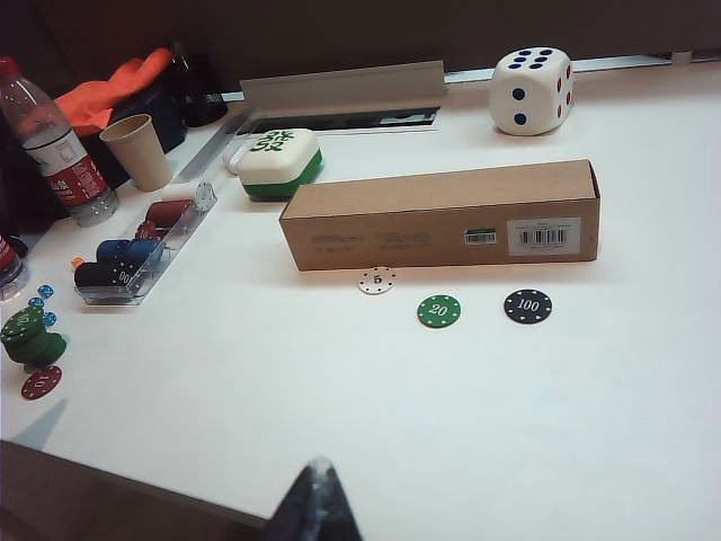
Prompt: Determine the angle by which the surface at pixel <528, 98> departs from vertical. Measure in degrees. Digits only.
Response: 1

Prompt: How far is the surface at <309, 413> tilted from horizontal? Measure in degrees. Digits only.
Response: 0

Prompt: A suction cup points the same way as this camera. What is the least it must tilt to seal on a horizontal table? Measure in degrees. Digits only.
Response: 51

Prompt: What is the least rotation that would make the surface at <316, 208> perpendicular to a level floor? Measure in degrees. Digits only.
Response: 90

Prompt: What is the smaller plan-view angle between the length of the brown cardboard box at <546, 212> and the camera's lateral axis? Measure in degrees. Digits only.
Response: 12

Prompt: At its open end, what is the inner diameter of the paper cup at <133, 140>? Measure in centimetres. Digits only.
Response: 6

